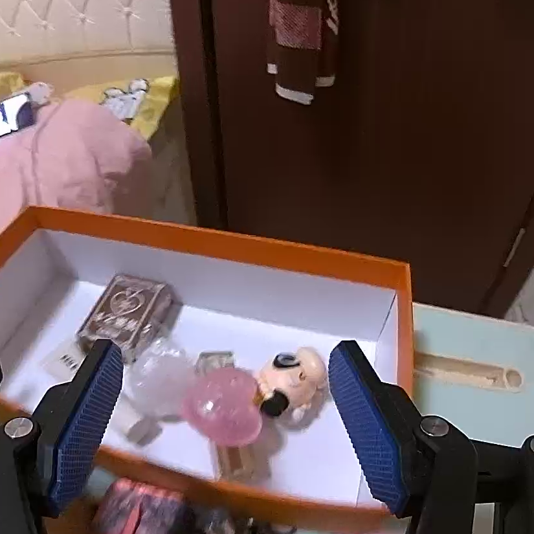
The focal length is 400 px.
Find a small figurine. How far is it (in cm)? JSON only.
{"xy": [293, 382], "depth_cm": 17.6}
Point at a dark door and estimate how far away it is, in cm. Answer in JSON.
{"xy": [387, 72], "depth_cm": 57.5}
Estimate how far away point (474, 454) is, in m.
0.060
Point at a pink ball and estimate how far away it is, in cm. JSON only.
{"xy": [222, 405], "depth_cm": 16.7}
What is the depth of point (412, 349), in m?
0.146
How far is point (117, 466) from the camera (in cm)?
14.0
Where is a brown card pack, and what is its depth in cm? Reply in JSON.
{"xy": [128, 314], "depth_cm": 22.7}
